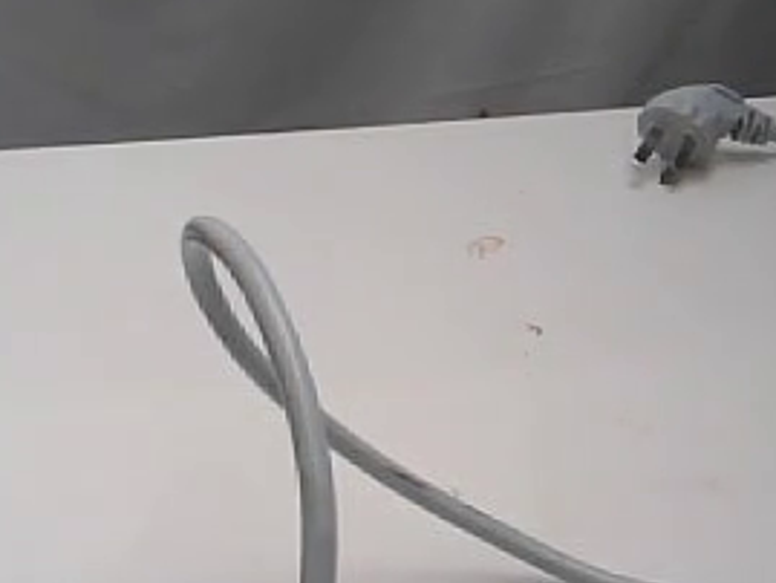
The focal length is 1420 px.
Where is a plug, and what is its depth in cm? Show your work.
Location: (688, 122)
Edges: (635, 152), (749, 102)
Apparent size = √((749 - 635)² + (152 - 102)²) = 124 px
True size ≈ 5.4 cm
Distance = focal length × true size / apparent size = 1420 × 5.4 / 124 = 61.8 cm
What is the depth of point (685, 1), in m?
0.959
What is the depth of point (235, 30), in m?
0.954
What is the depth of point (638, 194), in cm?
60.7
